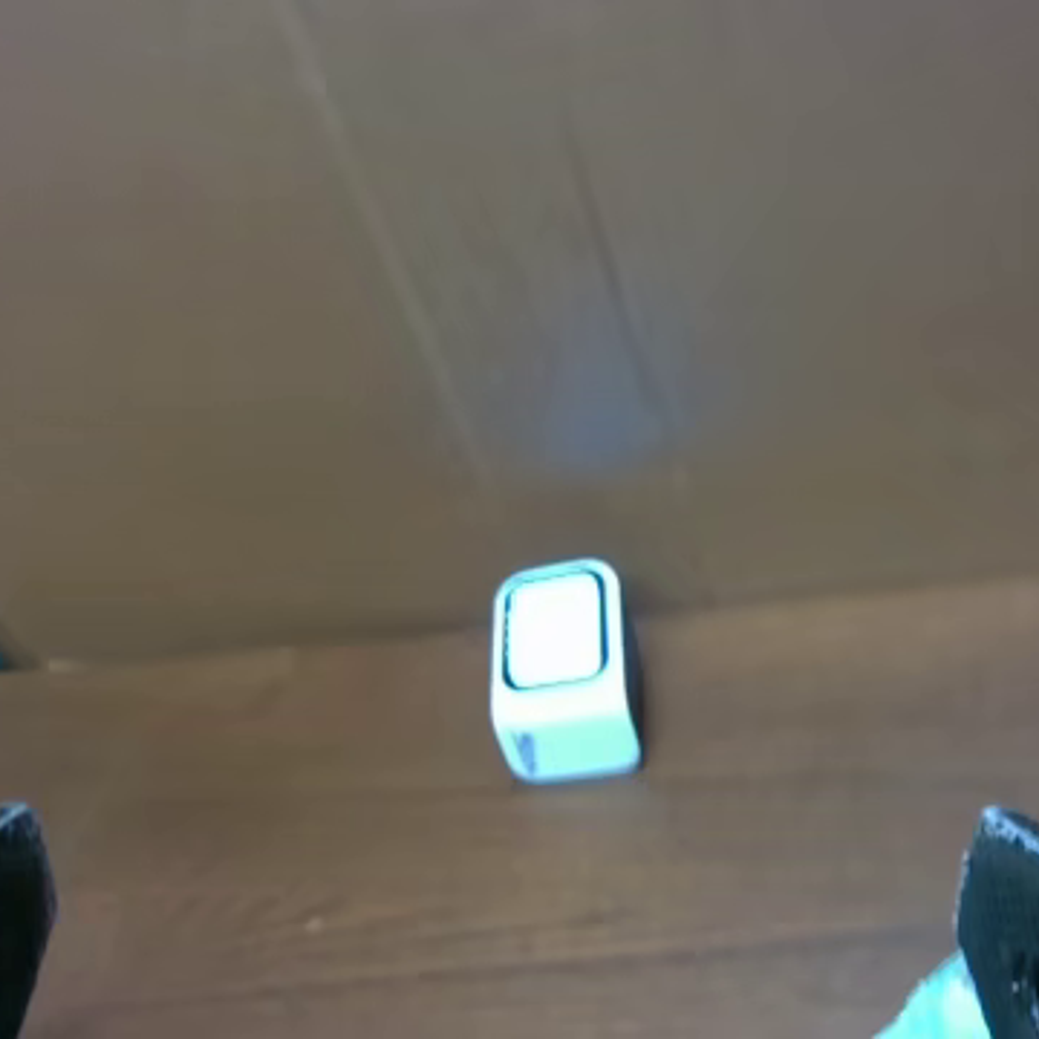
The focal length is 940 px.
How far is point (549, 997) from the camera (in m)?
0.496
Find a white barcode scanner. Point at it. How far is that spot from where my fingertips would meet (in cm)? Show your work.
Where the fingertips would meet: pixel (500, 859), depth: about 9.5 cm
White barcode scanner: pixel (564, 688), depth: about 59.9 cm
Forward = object depth - fingertip depth = 59.9 - 9.5 = 50.4 cm
Right of the fingertips: about 3.9 cm
Down from the fingertips: about 7.6 cm
Distance = sqrt(forward^2 + right^2 + down^2) = sqrt(50.4^2 + 3.9^2 + 7.6^2) = 51.1 cm
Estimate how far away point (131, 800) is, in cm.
76.3
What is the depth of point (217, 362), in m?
0.716
